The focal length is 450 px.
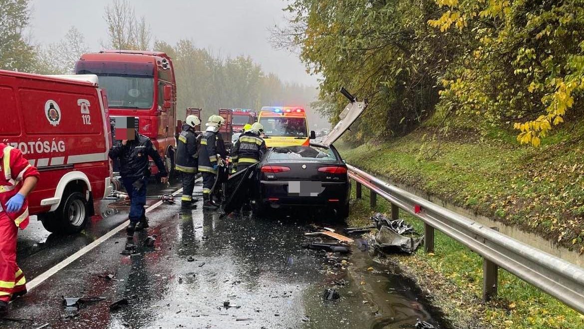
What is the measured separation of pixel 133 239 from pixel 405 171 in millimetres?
7693

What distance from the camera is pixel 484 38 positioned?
6.41 metres

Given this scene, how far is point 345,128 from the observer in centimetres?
1344

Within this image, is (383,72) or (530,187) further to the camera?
(383,72)

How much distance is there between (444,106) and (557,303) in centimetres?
443

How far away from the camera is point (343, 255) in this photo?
5.83m

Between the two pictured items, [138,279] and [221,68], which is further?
[221,68]

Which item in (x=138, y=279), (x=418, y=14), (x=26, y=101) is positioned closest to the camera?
(x=138, y=279)

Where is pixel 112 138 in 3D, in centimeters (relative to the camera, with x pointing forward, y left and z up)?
(1138, 454, 67)

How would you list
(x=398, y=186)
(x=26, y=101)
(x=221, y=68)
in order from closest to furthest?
(x=26, y=101)
(x=398, y=186)
(x=221, y=68)

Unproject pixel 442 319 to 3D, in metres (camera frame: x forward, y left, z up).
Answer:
(3.79, -1.27, -1.31)

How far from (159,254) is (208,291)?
5.24ft

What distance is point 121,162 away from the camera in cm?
689

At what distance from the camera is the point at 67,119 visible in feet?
22.1

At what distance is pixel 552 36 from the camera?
5.91 m

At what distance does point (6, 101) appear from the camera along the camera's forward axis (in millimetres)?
5762

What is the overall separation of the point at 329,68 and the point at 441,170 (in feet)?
18.4

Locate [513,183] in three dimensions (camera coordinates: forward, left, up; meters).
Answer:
(7.45, -3.67, -0.31)

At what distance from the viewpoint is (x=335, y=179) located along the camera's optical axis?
7.65 meters

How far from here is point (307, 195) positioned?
24.8 feet

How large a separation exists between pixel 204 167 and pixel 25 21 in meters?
36.5

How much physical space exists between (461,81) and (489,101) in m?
0.49

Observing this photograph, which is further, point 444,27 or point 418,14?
point 418,14
